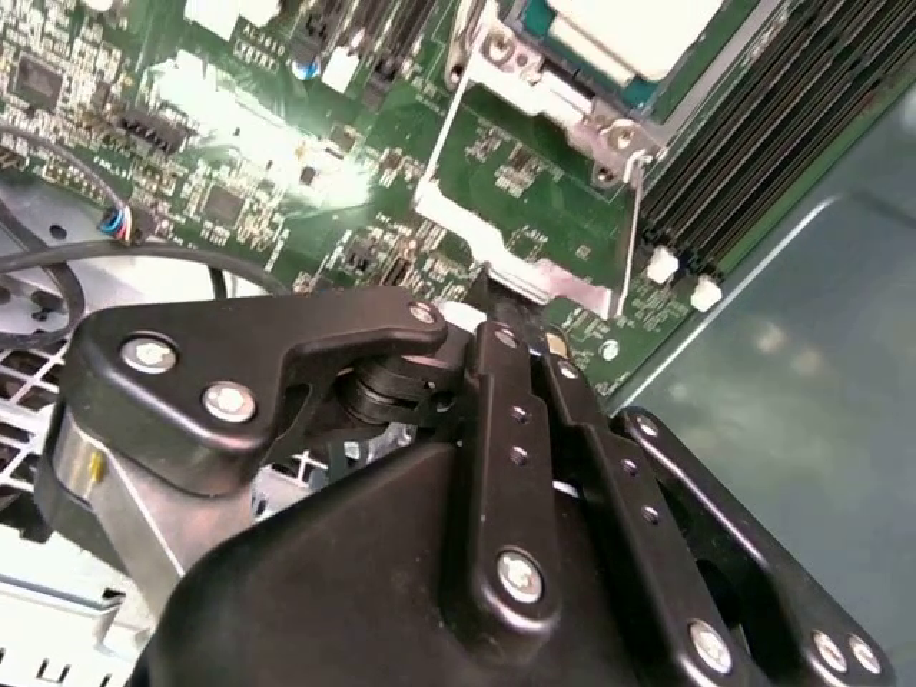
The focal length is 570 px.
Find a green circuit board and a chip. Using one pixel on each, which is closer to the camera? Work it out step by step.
Green circuit board: at (332, 225), depth: about 19.0 cm
Chip: at (36, 85), depth: about 16.3 cm
Depths: 16.3 < 19.0
Answer: chip
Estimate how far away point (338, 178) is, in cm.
18.1
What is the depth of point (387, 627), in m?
0.057
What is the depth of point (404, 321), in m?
0.109
